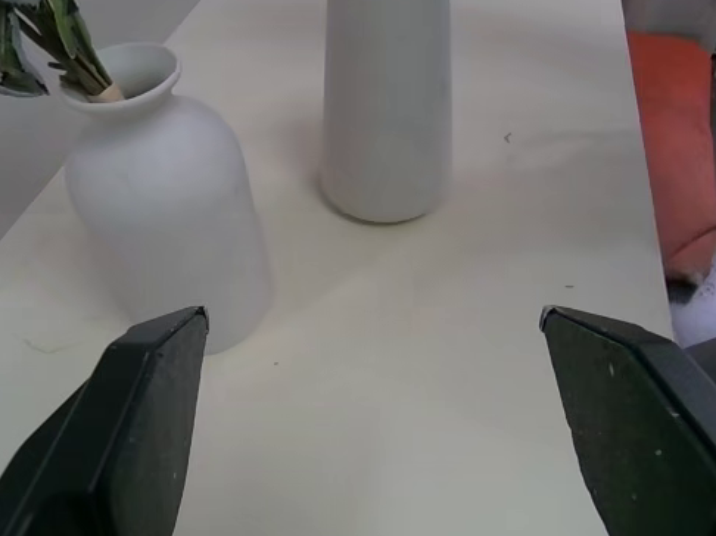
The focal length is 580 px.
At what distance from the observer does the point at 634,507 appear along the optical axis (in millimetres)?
77

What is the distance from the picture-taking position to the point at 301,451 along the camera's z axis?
260 mm

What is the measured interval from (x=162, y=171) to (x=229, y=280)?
0.221 ft

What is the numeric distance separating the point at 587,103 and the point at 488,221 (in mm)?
148

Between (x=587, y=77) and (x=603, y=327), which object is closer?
(x=603, y=327)

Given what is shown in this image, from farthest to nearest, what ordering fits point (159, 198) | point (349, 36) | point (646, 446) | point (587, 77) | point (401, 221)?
point (587, 77) → point (401, 221) → point (349, 36) → point (159, 198) → point (646, 446)

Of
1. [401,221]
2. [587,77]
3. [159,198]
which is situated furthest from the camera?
[587,77]

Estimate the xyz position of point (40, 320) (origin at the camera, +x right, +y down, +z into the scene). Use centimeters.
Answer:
(-18.2, 3.0, 31.9)

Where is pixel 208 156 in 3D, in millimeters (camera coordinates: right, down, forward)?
(-61, -45, 235)

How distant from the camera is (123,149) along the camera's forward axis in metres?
0.218

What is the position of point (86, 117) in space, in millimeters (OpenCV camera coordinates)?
(-105, -58, 218)

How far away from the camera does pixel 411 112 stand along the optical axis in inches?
11.94

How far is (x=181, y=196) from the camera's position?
230mm

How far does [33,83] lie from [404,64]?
17.5 centimetres

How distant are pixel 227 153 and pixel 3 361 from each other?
178 millimetres

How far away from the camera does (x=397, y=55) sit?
280 millimetres

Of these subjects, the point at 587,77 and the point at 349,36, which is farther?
the point at 587,77

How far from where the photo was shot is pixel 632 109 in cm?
42.5

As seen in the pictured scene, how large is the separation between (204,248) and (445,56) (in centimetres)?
15.6

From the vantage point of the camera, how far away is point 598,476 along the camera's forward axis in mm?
87

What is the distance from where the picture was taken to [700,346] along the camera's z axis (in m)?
0.450

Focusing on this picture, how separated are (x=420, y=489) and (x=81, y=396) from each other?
8.04 inches

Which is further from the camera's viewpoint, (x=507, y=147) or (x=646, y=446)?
(x=507, y=147)
